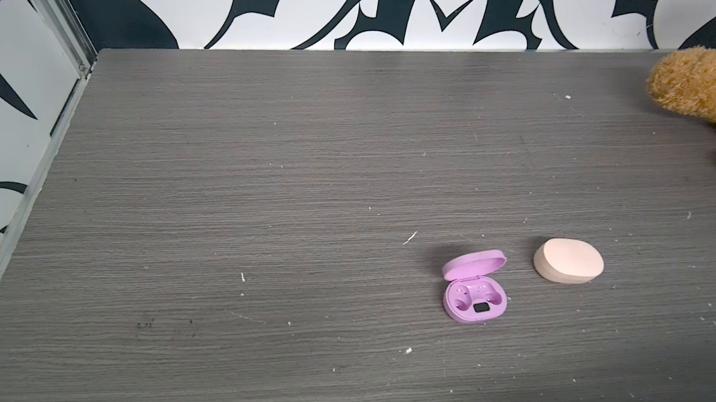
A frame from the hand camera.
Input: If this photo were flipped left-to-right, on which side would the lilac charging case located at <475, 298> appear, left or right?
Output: Left.
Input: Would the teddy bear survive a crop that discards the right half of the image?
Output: No.
